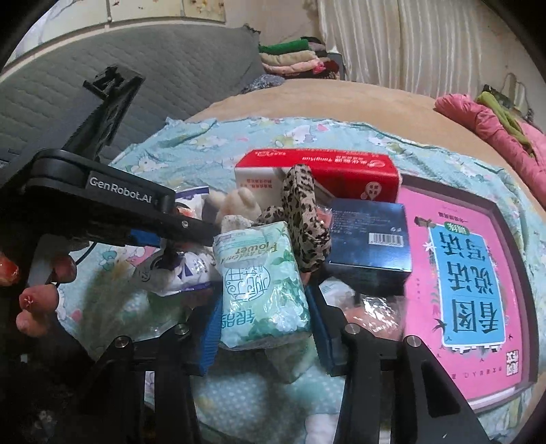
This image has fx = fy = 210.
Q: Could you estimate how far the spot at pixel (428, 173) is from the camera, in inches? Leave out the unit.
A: 12.5
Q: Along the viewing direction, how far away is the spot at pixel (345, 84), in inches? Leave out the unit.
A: 43.7
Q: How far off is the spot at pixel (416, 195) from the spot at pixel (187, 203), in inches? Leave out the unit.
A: 12.0
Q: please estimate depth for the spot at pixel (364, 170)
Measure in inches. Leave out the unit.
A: 7.2
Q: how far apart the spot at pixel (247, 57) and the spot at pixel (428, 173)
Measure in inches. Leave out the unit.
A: 59.9
